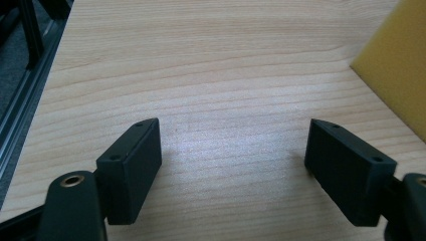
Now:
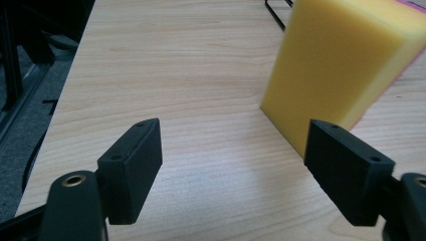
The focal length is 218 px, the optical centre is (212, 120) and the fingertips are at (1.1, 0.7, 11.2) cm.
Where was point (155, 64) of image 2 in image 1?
[188, 2]
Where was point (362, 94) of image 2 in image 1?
out of view
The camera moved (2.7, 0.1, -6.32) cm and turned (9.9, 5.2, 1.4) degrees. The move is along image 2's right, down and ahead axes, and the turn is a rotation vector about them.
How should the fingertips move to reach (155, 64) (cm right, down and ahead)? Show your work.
Same point in image 1: (188, 2)
Lens distortion: small
Corrected for the turn = (188, 2) rotated by (-9.9, -5.2, -1.4) degrees = (168, 46)
Parallax in y = 46 - 64 = -18 px
Pixels from centre = 46 - 120 = -74 px
Depth = (focal length · move down - pixels from centre · move ahead) / parallax = (218 · 0.1 - (-74) · (-6.32)) / (-18) = (21.8 - 467.68) / (-18) = -445.88 / (-18) = 24.8 cm
Right of the camera = (x - centre x) · depth / focal length = (155 - 212) · 24.8 / 218 = -6.5 cm
Down from the camera = (y - centre y) · depth / focal length = (64 - 120) · 24.8 / 218 = -6.4 cm
From the fingertips = (right, down, depth) - fingertips = (-6.5, -6.4, 24.8) - (1.1, 0.7, 11.2) = (-7.6, -7.1, 13.6) cm
Between the fingers? no
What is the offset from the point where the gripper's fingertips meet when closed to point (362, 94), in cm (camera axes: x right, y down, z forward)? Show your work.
Same point in image 1: out of view, so can't triangulate
Depth by eye ≈ 11.9 cm
Right of the camera = (x - centre x) · depth / focal length = (362 - 212) · 11.9 / 218 = 8.2 cm
Down from the camera = (y - centre y) · depth / focal length = (94 - 120) · 11.9 / 218 = -1.4 cm
From the fingertips = (right, down, depth) - fingertips = (8.2, -1.4, 11.9) - (1.1, 0.7, 11.2) = (7.1, -2.1, 0.7) cm
Between the fingers? no
